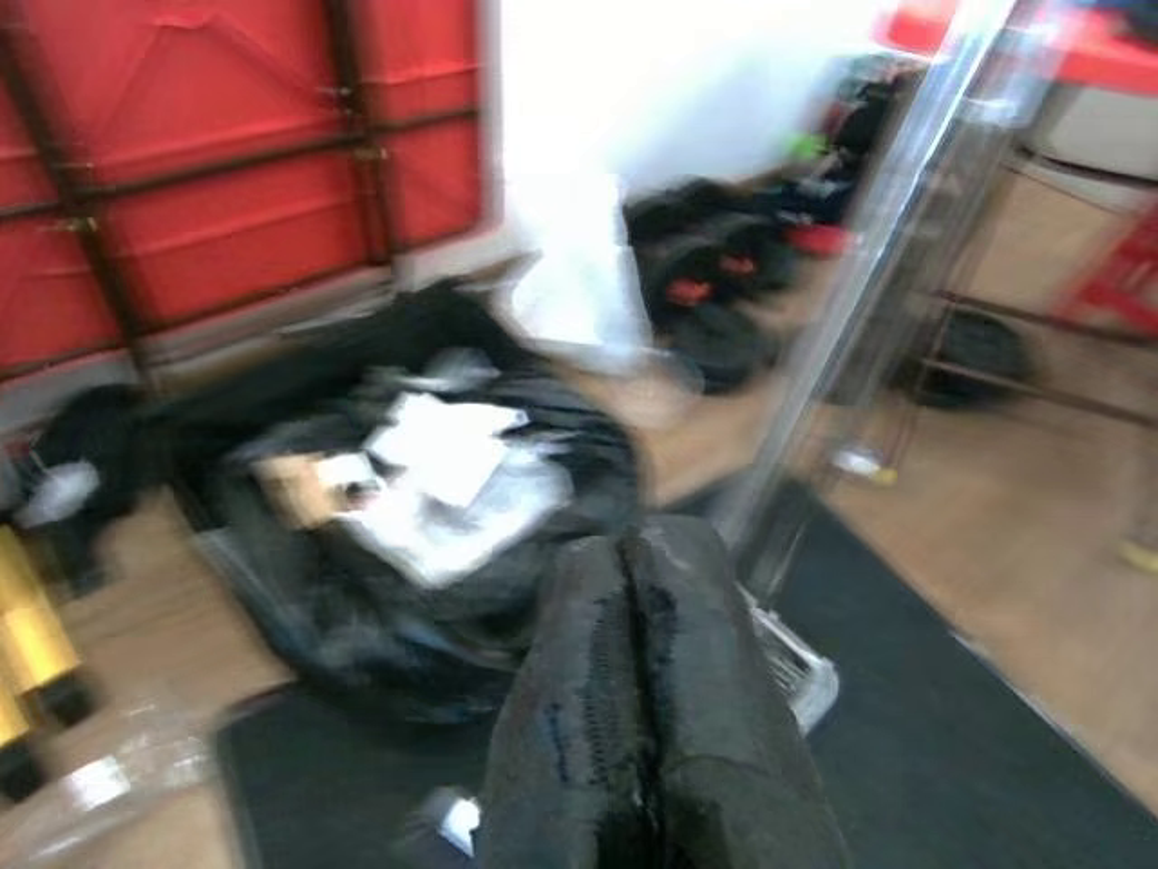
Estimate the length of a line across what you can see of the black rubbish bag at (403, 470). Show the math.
Actual size ≈ 47.8 cm
Endpoints: (262, 633), (516, 343)
Size in the image = √((516 − 262)² + (633 − 343)²) = 386 px
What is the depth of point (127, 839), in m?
0.777
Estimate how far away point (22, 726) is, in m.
0.795
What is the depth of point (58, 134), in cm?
80.3
